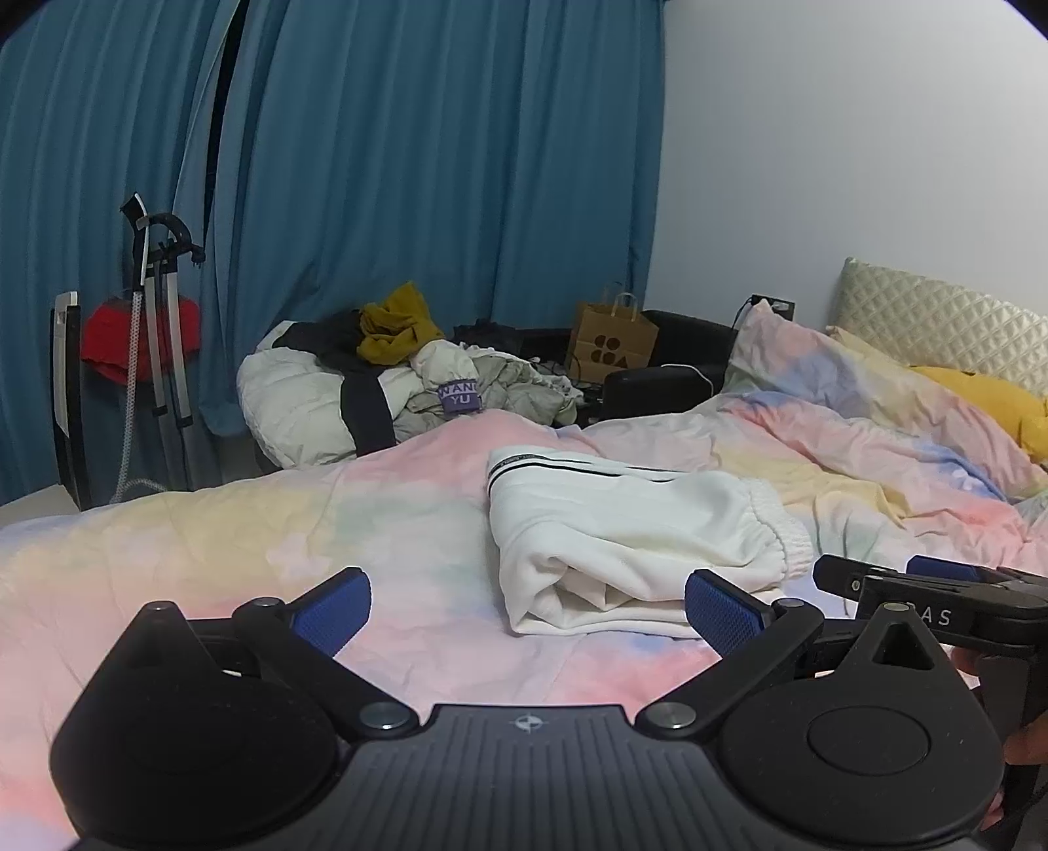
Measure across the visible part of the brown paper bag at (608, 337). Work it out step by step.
Actual size ~ 31.7 cm
Endpoints: (572, 330), (653, 346)
Apparent size = sqrt((653 - 572)**2 + (346 - 330)**2) = 83 px
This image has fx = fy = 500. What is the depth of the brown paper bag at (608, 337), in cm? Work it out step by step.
Depth = focal length * actual size / apparent size = 500 * 31.7 / 83 = 191.0 cm
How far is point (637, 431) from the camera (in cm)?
85.8
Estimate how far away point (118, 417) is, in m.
1.141
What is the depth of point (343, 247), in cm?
144.8
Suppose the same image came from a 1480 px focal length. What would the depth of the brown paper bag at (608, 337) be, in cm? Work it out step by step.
Depth = focal length * actual size / apparent size = 1480 * 31.7 / 83 = 565.3 cm
